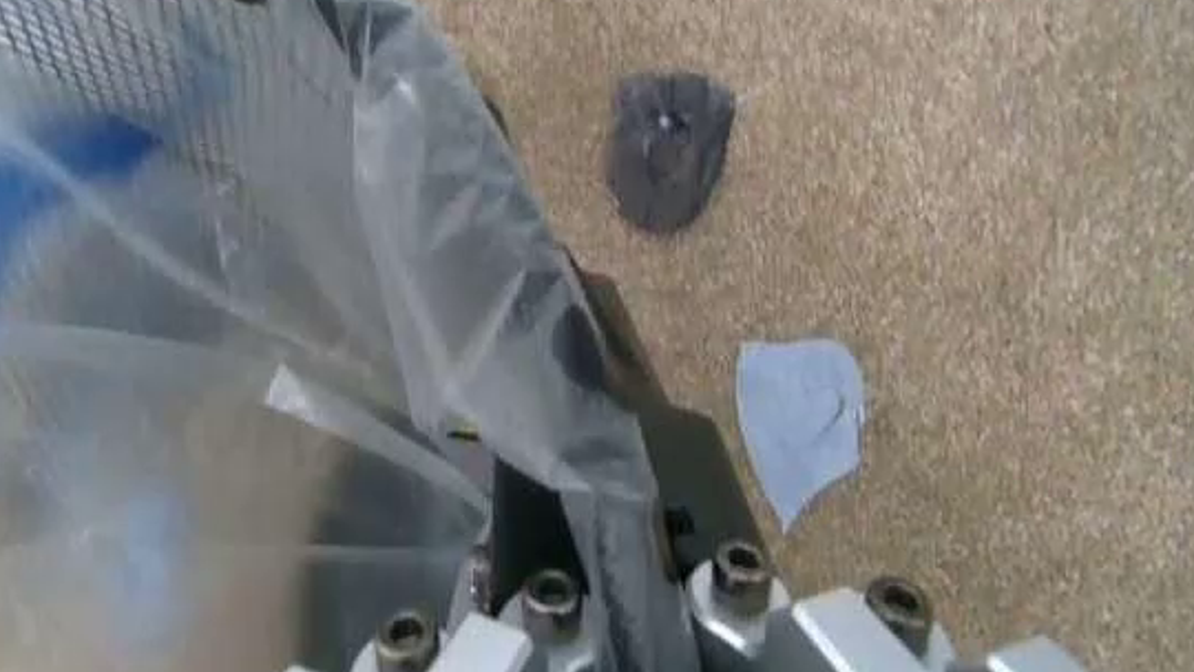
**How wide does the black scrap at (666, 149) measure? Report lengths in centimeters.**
~5.3 cm

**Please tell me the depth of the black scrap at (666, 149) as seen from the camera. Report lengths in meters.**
~0.331 m

